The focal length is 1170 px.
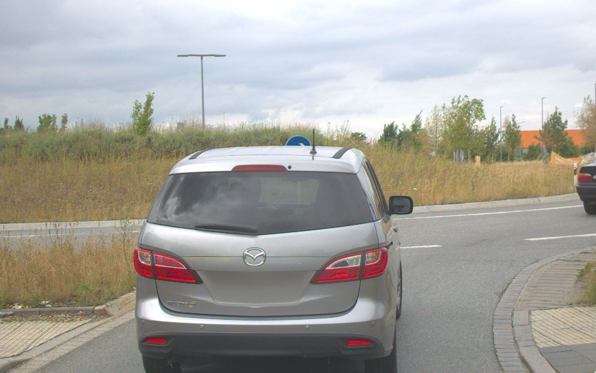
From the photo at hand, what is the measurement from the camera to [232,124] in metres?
36.1

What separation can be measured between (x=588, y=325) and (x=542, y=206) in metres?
16.3

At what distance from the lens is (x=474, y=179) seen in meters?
29.5

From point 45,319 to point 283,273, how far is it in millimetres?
4301

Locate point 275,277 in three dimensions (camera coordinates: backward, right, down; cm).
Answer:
(-711, -14, 54)

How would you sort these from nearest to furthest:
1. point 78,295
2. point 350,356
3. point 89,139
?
point 350,356, point 78,295, point 89,139

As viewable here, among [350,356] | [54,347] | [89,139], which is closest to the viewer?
[350,356]

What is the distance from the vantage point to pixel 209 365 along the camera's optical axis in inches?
283

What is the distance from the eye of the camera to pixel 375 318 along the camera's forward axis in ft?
23.5

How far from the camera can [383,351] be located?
7106mm

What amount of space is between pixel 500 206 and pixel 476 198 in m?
0.62

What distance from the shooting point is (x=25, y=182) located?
2712 centimetres

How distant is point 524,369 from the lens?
27.9 ft

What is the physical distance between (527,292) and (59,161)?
769 inches

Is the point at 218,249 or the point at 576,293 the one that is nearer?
the point at 218,249

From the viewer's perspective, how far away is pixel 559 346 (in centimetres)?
926

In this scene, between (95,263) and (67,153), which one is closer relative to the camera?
(95,263)

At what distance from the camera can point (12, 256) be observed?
44.0 feet

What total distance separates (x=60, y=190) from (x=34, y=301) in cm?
1567

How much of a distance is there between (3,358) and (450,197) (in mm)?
17882

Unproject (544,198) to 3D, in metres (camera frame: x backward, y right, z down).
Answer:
(-27.54, 5.77, 0.29)

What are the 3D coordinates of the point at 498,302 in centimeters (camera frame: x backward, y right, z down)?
(-1205, 206, 118)

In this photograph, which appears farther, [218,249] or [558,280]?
[558,280]
